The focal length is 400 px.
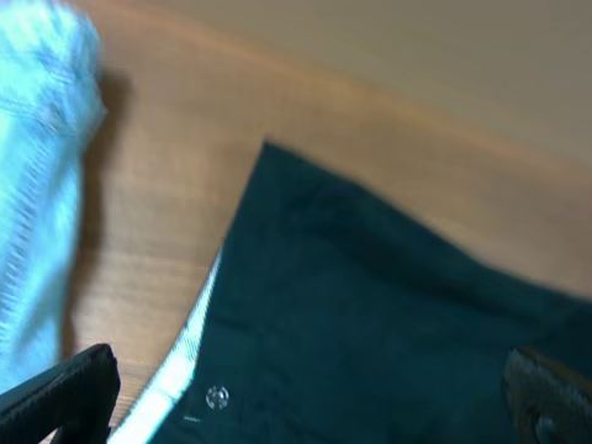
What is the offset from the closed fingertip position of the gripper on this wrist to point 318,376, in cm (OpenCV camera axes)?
(1.6, 9.4, 23.3)

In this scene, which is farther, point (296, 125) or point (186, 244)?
point (296, 125)

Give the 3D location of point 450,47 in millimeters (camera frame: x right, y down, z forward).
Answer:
(151, -170, 382)

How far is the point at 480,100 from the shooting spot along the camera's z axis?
44.1cm

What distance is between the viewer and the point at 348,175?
15.99 inches

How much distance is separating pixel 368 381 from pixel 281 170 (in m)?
0.206

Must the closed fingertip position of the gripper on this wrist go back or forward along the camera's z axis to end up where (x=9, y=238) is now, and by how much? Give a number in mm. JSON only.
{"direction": "forward", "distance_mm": 158}

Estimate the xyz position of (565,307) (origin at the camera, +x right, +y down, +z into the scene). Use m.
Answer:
(0.304, 0.097, 0.434)

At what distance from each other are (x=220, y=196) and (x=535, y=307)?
1.155 feet

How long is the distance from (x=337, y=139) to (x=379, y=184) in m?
0.064

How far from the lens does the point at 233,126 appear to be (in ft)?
1.271

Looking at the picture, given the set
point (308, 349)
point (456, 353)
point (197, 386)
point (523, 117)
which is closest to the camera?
point (197, 386)

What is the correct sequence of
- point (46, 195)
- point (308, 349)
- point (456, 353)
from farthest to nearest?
point (456, 353), point (308, 349), point (46, 195)

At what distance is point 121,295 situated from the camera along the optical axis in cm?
30.8

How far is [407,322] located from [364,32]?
0.281 meters

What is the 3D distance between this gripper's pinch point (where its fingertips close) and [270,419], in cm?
24.0

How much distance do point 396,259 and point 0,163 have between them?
320 mm

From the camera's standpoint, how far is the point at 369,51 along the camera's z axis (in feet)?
1.331

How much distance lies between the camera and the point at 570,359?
0.419 m

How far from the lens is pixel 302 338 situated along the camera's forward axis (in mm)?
334

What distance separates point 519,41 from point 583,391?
0.387 meters

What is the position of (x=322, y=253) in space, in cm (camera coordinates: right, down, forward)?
(2.5, 2.9, 36.5)

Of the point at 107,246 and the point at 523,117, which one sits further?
the point at 523,117

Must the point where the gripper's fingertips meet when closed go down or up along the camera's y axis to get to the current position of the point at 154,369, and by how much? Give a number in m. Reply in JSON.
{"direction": "down", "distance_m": 0.074}

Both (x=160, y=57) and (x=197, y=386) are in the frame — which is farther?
(x=160, y=57)

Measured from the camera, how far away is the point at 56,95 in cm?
28.5

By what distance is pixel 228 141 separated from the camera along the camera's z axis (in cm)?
38.1
